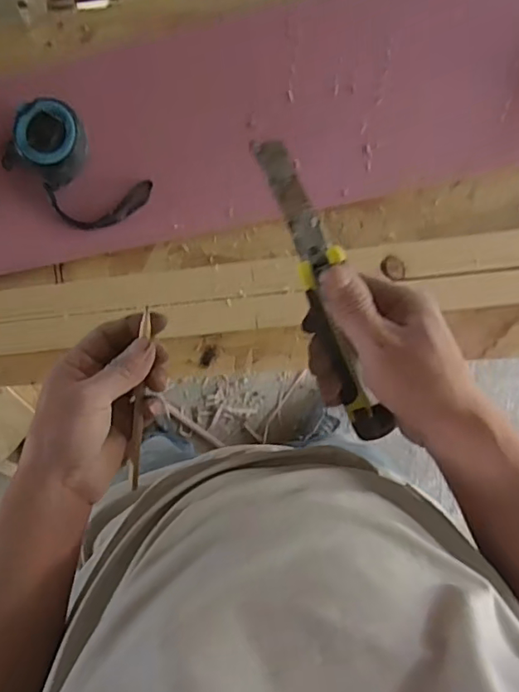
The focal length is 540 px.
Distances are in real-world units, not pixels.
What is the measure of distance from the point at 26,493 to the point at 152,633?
13.2 centimetres

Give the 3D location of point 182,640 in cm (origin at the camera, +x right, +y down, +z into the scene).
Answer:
(-3.3, 12.4, 21.1)

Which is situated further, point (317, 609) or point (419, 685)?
point (317, 609)

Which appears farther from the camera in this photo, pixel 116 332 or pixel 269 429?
pixel 269 429

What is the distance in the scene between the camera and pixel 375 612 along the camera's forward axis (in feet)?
0.773

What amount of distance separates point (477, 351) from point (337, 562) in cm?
32.6

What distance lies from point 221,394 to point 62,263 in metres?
0.841

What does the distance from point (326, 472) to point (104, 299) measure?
26.4 cm

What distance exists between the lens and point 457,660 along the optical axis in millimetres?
210

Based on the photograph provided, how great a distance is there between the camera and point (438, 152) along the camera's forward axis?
0.518 m

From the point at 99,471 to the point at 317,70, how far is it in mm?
385

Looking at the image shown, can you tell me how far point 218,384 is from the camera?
51.44 inches

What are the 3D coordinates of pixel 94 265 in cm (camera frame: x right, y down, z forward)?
(-15.7, -7.2, 49.6)

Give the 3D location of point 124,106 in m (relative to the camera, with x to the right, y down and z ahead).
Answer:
(-0.126, -0.209, 0.498)

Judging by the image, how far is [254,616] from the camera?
223mm

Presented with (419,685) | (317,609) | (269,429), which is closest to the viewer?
(419,685)

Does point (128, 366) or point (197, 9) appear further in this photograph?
point (197, 9)

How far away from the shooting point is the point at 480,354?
0.528 metres

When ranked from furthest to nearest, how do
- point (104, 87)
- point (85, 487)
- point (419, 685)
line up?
point (104, 87) → point (85, 487) → point (419, 685)

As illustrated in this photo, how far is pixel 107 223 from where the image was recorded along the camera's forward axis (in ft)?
1.574

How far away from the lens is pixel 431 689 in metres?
0.199

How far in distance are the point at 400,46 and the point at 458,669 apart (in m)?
0.481

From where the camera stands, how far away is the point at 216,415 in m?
1.302
